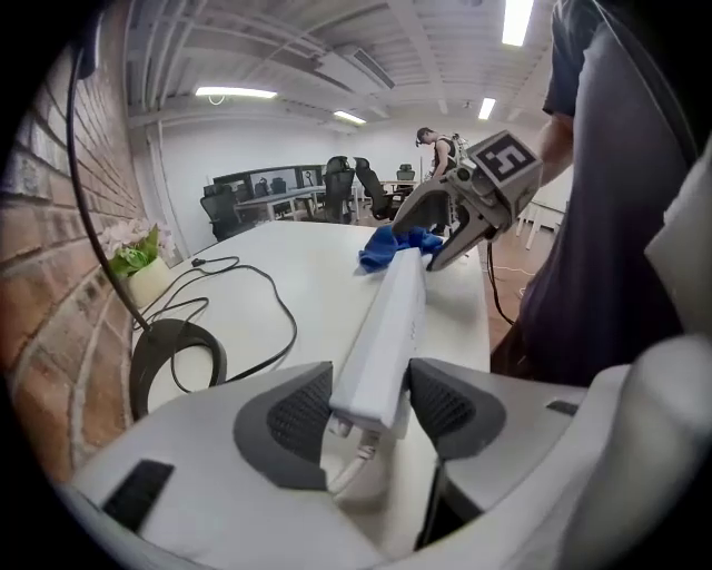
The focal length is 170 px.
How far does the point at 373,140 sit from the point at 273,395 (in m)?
5.797

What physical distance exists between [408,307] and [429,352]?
0.225 ft

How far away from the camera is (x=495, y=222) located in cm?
16.6

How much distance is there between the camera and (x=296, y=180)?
3780 mm

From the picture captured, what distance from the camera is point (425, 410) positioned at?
0.073 m

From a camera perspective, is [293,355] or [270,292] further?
[270,292]

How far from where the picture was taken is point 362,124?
4.070 meters

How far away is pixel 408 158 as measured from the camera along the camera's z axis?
3.965 metres

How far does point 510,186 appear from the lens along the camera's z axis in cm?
13.3

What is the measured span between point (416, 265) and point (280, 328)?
0.174m

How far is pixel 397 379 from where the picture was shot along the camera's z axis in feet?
0.276

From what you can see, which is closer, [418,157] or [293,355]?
[293,355]

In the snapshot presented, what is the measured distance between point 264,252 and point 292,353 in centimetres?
32.8

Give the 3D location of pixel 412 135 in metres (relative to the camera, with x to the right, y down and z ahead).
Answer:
(1.142, -3.899, 3.686)

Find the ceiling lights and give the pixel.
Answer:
(515, 20)

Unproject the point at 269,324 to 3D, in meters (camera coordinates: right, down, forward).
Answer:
(-0.125, 0.058, 0.188)

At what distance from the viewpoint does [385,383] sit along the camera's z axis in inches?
3.05

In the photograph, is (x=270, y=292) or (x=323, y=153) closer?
(x=270, y=292)
